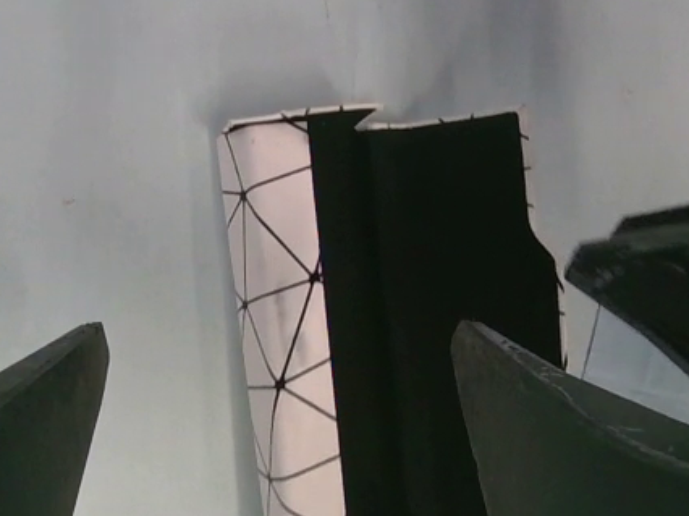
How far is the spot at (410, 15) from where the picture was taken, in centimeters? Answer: approximately 23.7 centimeters
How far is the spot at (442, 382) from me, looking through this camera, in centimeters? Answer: approximately 23.2 centimeters
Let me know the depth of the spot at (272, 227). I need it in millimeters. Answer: approximately 193 millimeters
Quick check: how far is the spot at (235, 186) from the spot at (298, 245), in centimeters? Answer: approximately 2.8 centimeters
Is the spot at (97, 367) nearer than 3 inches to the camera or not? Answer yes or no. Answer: no
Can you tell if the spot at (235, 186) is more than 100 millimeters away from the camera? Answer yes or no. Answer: yes
